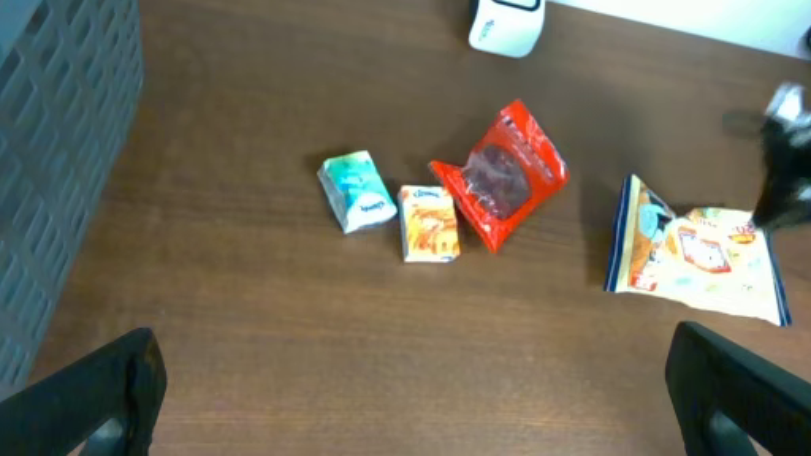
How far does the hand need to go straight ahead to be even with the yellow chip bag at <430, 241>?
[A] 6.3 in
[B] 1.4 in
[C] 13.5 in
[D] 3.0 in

C

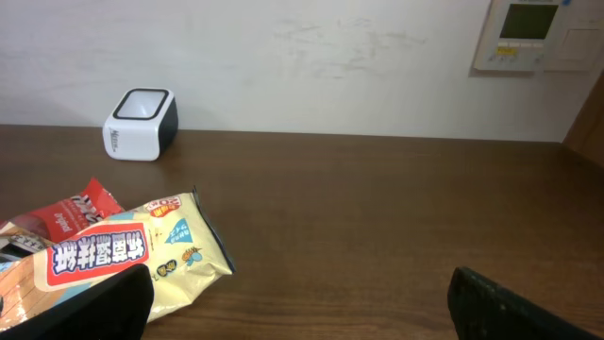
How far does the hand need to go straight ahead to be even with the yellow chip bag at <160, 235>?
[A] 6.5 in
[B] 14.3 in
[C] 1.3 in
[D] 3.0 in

A

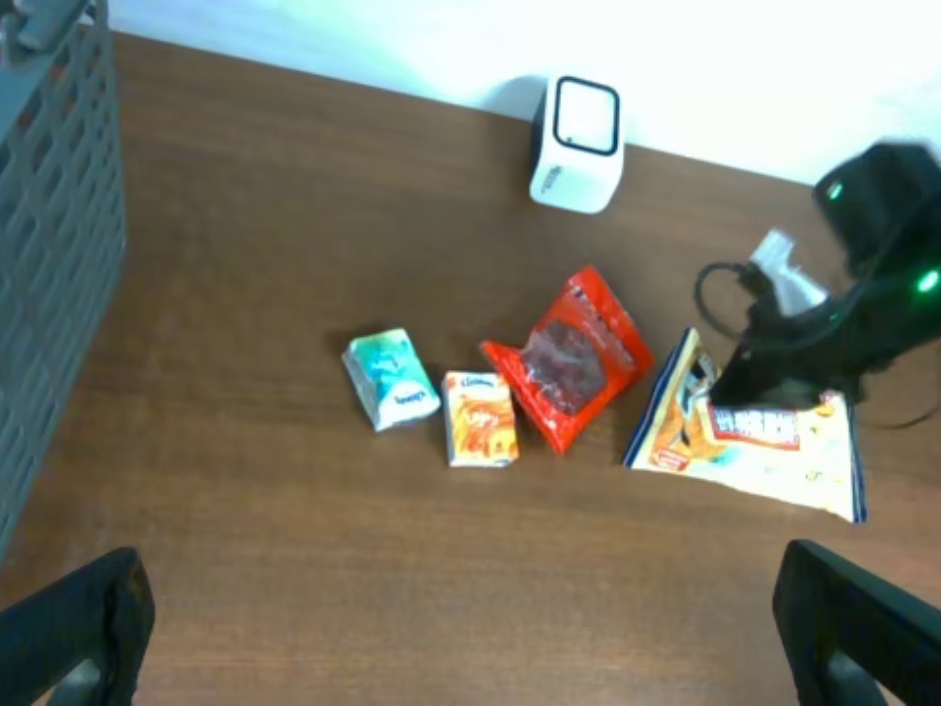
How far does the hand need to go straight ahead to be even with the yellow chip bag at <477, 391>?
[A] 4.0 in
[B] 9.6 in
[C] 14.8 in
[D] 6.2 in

C

